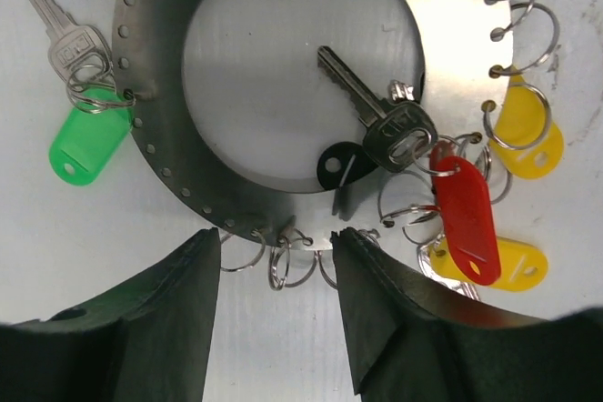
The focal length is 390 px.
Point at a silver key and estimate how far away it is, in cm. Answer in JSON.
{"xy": [395, 122], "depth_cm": 14.4}
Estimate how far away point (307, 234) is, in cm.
17.1
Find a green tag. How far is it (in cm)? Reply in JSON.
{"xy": [92, 134], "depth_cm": 16.0}
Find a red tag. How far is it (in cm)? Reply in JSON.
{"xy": [461, 188], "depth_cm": 13.9}
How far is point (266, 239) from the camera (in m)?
0.173
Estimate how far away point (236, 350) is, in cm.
20.3
